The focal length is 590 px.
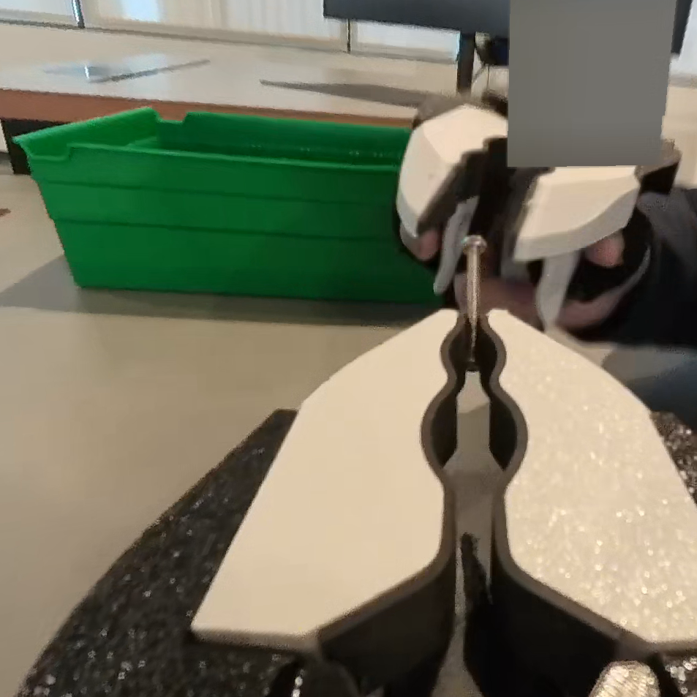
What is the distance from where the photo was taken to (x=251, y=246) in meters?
0.435

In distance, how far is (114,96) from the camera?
2.492 feet

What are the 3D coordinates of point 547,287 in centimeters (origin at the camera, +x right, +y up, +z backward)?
(6.6, 2.0, -18.1)

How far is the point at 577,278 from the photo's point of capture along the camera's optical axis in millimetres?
236

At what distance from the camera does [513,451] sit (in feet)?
0.294

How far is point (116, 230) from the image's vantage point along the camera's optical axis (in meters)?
0.441

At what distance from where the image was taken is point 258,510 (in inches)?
3.23

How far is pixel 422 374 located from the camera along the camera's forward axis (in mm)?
104

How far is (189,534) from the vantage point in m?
0.080

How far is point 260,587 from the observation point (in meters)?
0.072
